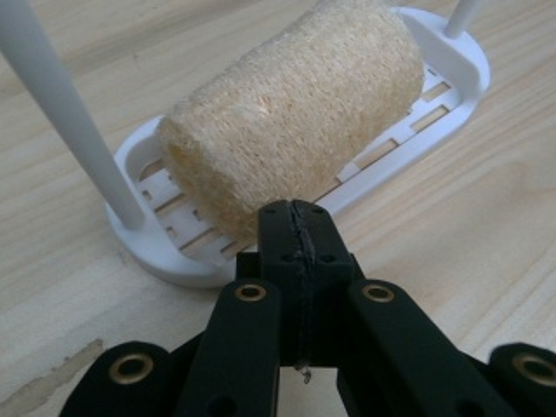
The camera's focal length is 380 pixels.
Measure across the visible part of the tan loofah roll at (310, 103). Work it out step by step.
Actual size ≈ 8.7 cm
Opposite edges: (186, 194), (409, 33)
Apparent size = √((409 - 186)² + (194 - 33)²) = 275 px
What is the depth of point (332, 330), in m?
0.08
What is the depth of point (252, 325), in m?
0.06
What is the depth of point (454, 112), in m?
0.16
